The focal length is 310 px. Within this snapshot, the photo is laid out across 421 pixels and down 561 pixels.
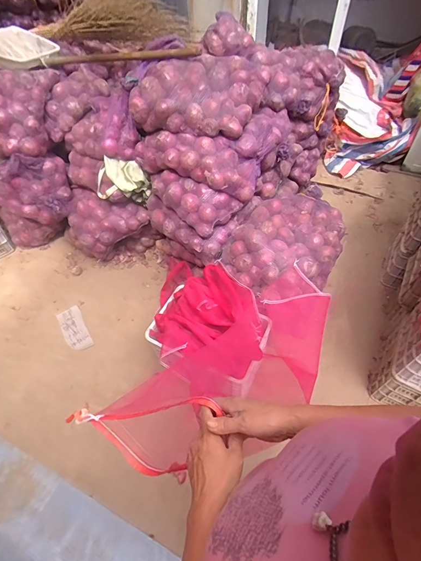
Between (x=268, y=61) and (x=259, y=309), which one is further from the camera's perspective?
(x=268, y=61)

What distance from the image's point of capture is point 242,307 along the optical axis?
128.4 centimetres

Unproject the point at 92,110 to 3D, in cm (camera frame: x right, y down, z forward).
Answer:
(-63.2, -90.6, 166.1)

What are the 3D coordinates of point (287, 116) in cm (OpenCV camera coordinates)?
(39.9, -85.3, 162.0)

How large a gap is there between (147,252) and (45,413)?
1.08m

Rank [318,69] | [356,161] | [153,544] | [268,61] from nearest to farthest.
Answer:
[153,544] → [268,61] → [318,69] → [356,161]

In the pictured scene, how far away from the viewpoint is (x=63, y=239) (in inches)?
81.94

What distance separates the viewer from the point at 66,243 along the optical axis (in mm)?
2081

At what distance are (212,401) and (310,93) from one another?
172.9 centimetres

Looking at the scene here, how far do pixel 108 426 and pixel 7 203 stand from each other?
161.6cm

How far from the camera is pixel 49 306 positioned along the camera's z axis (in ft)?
6.08

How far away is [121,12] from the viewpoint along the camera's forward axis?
5.299 feet

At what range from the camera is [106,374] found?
1588 millimetres

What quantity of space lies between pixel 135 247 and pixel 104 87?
3.065 ft

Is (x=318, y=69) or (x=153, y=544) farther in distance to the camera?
(x=318, y=69)

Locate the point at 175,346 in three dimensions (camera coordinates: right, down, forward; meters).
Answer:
(-0.151, 0.285, 1.313)

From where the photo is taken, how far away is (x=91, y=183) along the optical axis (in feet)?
5.64

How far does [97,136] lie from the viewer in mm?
1607

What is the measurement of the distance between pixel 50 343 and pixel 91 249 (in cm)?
59.7

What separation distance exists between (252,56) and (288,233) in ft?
2.69

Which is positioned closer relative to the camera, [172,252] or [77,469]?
[77,469]

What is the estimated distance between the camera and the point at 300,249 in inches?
53.57

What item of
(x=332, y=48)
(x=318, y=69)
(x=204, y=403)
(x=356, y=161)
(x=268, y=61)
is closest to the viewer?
(x=204, y=403)
